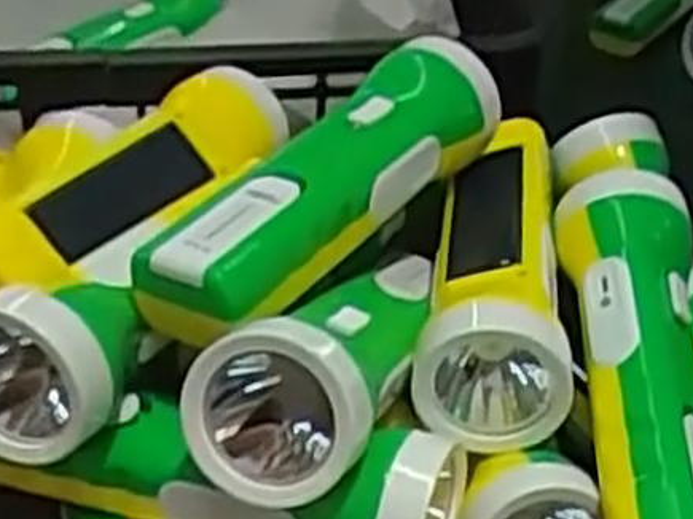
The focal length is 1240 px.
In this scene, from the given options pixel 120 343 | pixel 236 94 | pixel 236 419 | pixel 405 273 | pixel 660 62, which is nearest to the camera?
pixel 236 419

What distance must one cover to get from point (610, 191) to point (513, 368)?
0.080 m

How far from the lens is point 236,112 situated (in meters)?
0.528

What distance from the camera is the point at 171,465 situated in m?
0.396

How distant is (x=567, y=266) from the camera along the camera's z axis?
0.447m

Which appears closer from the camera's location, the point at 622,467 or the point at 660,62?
the point at 622,467

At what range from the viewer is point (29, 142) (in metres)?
0.520

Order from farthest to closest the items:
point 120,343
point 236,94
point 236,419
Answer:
point 236,94, point 120,343, point 236,419

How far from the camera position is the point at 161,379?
0.421m

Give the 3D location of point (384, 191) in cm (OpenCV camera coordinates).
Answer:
(1.3, -2.3, 42.5)

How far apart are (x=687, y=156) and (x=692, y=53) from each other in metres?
0.112

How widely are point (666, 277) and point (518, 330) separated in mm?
68

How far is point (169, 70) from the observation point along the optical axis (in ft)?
1.707

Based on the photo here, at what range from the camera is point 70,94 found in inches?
20.69

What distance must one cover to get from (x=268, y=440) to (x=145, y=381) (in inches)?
2.88

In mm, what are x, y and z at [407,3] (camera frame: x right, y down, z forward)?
(30, -124, 608)

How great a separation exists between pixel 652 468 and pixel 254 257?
13.8 cm

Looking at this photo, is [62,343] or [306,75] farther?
[306,75]

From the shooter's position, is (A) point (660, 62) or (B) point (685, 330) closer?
(B) point (685, 330)

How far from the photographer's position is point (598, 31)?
843 mm

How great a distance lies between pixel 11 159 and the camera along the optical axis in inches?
20.86

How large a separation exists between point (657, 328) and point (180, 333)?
0.508ft

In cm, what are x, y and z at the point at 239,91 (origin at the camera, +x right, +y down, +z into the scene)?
(-4.4, -7.0, 52.9)
